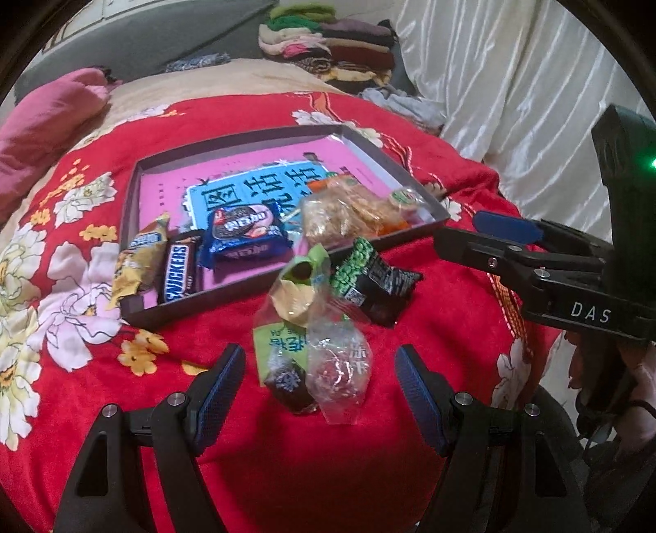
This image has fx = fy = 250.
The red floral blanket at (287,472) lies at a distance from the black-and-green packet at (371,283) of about 13.5 centimeters.
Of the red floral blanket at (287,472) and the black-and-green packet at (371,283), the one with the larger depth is the black-and-green packet.
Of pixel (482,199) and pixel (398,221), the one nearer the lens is pixel (398,221).
